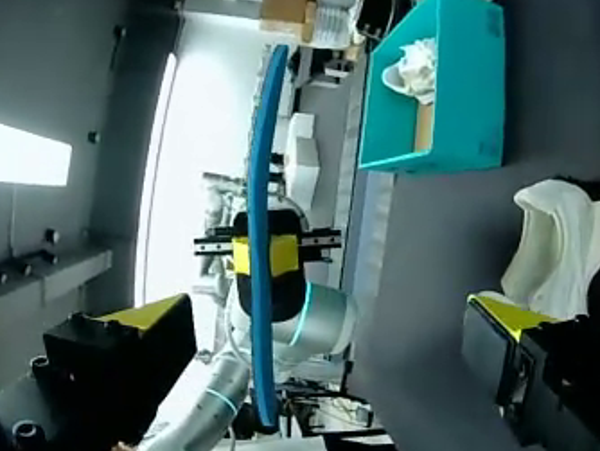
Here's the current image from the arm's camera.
[INFO] more remote of the spot at x=338, y=266 and the insole seen at x=263, y=171: the spot at x=338, y=266
[INFO] sensor-to-spot at x=132, y=99 distance: 456 cm
[INFO] the spot at x=60, y=221 z-depth: 386 cm
[INFO] line length the spot at x=60, y=221 to the insole seen at x=263, y=171: 462 cm
[INFO] the spot at x=507, y=263 camera depth: 52 cm
[INFO] true distance the spot at x=33, y=97 to the spot at x=194, y=126: 225 cm
